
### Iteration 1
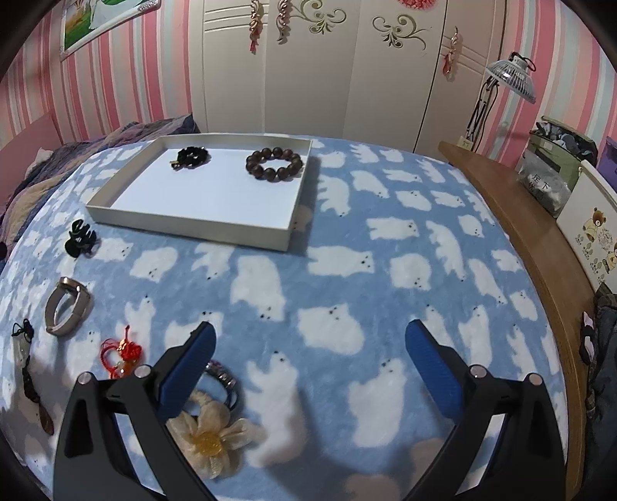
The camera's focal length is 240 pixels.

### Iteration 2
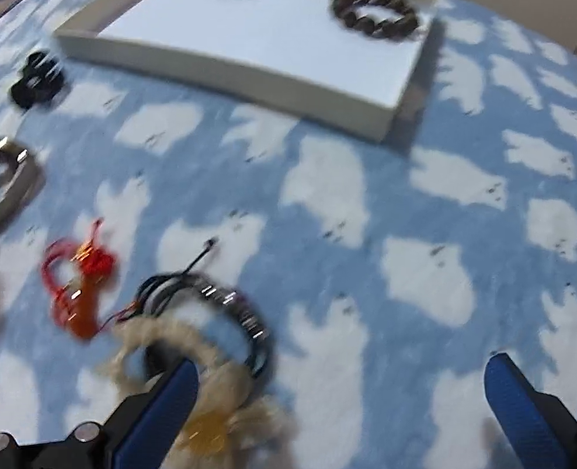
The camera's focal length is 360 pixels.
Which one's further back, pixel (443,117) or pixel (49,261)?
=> pixel (443,117)
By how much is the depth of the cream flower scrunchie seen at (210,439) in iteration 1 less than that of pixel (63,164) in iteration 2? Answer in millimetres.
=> 110 mm
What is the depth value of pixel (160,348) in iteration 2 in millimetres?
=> 163 mm
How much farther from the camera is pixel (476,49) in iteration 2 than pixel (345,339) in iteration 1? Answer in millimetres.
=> 108 mm
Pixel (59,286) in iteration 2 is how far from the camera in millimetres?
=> 180 mm
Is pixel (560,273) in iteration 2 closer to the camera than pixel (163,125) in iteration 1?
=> yes
